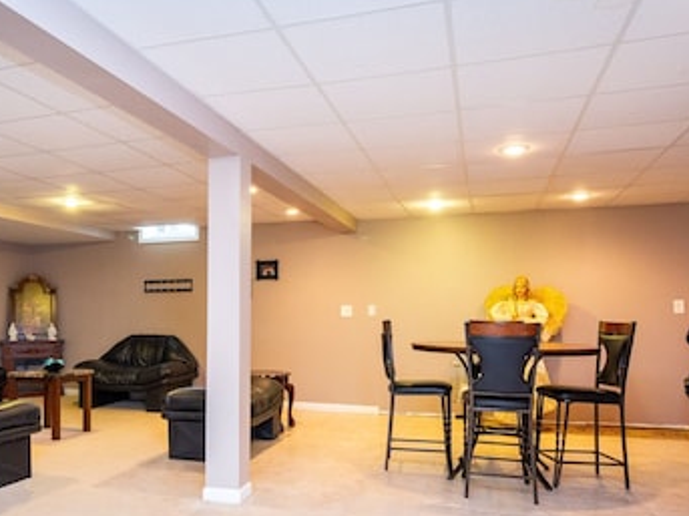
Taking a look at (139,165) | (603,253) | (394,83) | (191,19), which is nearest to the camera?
(191,19)

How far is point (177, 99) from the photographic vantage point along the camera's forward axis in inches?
123

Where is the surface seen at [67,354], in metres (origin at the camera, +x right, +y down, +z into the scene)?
(-3.92, 1.35, 8.47)

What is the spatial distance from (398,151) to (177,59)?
2067mm

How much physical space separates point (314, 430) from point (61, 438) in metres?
2.37

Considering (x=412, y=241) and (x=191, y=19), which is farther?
(x=412, y=241)

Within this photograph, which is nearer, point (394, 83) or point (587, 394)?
point (394, 83)

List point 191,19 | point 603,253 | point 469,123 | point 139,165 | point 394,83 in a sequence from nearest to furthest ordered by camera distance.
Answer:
1. point 191,19
2. point 394,83
3. point 469,123
4. point 139,165
5. point 603,253

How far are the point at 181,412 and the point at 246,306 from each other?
1.32m

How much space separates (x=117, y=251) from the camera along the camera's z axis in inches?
333

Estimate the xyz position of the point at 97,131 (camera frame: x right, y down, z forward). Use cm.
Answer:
(-156, -79, 390)

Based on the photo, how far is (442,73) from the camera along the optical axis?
10.5ft

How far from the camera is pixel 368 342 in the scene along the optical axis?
747 cm

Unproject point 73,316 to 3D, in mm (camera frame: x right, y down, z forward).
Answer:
(-3818, 813, 8490)

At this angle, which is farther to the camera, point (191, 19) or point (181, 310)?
point (181, 310)

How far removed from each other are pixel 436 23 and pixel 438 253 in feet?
15.9

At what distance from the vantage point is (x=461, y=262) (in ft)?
24.0

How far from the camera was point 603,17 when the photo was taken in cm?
269

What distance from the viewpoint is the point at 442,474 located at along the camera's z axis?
4496 mm

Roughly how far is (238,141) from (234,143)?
0.27 ft

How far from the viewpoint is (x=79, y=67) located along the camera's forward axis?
2488mm

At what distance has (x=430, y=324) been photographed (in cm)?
735

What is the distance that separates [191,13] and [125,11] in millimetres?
248
